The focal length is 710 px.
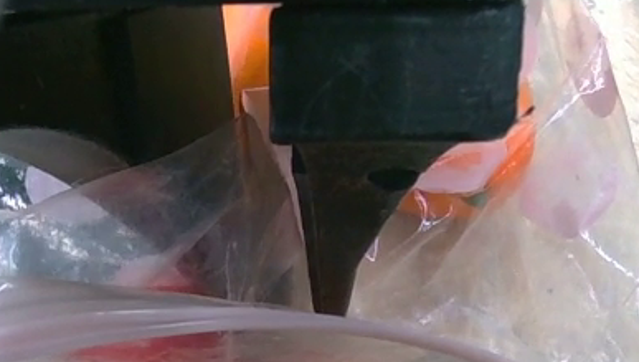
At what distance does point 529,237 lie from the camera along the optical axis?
0.708 feet

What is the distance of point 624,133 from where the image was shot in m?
0.243

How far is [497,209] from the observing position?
22.0cm

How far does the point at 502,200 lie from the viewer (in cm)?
22.2

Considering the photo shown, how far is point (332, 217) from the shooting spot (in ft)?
0.358

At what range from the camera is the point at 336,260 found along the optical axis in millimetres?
120

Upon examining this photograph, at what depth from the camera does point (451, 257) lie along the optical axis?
211mm

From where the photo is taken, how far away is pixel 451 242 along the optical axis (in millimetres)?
213

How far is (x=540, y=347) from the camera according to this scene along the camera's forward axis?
0.196 m
